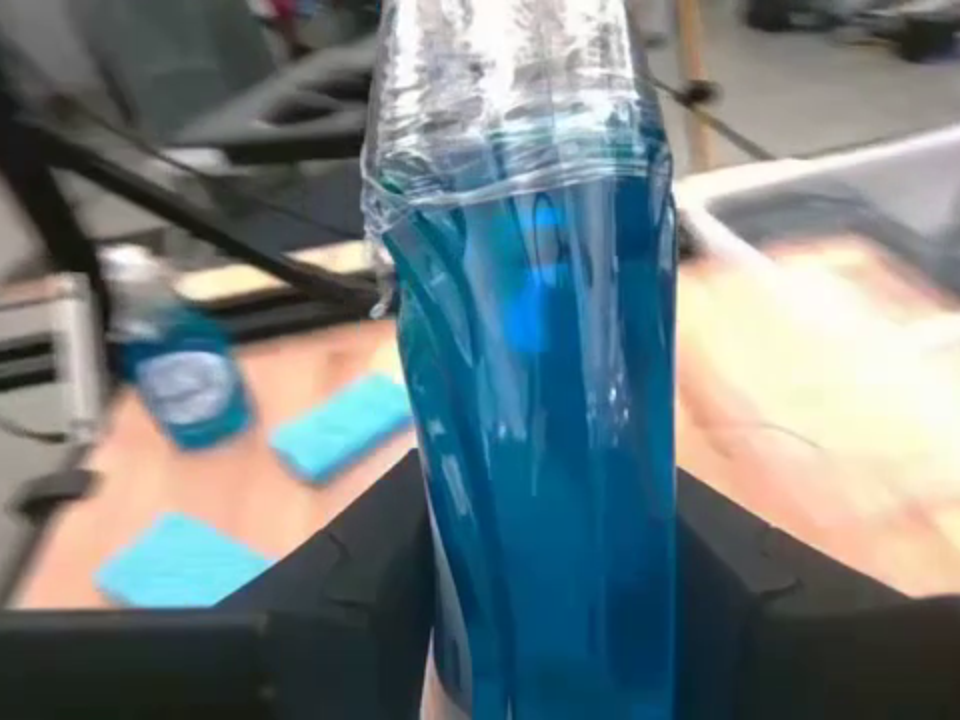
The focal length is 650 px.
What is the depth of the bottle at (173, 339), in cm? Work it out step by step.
Real size ≈ 7.3 cm
Endpoints: (124, 376), (205, 317)
Apparent size = √((205 - 124)² + (376 - 317)²) = 100 px
Depth = focal length · real size / apparent size = 650 · 7.3 / 100 = 47.5 cm
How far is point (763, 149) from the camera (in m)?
2.852
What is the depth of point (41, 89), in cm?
51.0
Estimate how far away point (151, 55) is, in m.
1.496
